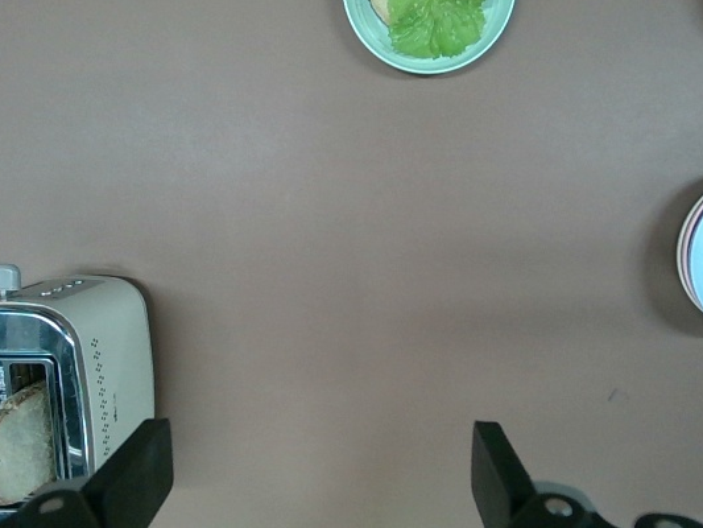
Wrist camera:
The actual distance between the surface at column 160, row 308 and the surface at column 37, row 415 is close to 19 centimeters.
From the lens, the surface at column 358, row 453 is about 68 centimeters away.
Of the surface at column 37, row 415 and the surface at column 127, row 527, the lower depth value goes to the surface at column 127, row 527.
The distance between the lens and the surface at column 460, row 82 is 61 centimeters.
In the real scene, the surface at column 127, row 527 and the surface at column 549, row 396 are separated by 63 centimeters, point to point.
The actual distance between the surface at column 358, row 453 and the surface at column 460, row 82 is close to 49 centimeters.
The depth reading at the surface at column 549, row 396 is 66 centimeters.
